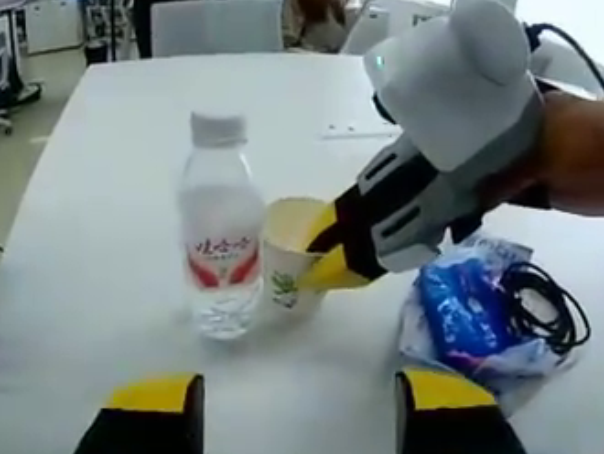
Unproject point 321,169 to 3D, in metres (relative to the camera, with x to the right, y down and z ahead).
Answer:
(0.026, -0.079, 0.523)

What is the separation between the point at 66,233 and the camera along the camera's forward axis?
362mm

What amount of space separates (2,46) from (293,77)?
2.543 meters

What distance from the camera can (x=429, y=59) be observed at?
0.146 meters

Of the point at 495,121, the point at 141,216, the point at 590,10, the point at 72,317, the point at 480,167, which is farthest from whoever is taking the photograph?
the point at 590,10

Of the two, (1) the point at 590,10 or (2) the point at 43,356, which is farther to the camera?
(1) the point at 590,10

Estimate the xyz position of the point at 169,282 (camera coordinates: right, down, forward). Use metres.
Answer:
(-0.119, 0.051, 0.331)

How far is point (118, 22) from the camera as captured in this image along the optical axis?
3.341 m

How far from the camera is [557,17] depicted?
207.6 centimetres

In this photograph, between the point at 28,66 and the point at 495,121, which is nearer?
the point at 495,121

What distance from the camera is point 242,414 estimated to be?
0.789ft

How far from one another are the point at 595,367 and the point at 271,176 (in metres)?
0.443

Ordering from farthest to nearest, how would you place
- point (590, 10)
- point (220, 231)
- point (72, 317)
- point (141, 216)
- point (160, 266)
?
point (590, 10), point (141, 216), point (160, 266), point (72, 317), point (220, 231)

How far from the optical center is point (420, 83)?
151 millimetres

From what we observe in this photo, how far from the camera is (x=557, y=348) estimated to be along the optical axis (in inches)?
11.09

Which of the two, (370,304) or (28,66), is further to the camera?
(28,66)

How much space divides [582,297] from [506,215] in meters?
0.166

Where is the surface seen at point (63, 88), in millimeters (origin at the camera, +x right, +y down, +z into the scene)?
(-2299, -1295, 3014)

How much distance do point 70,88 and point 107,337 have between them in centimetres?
368.5

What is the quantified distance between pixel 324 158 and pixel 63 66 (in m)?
4.599

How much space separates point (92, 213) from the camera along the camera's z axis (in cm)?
39.4

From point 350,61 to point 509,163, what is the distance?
41.49 inches

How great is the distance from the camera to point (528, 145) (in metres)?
0.162
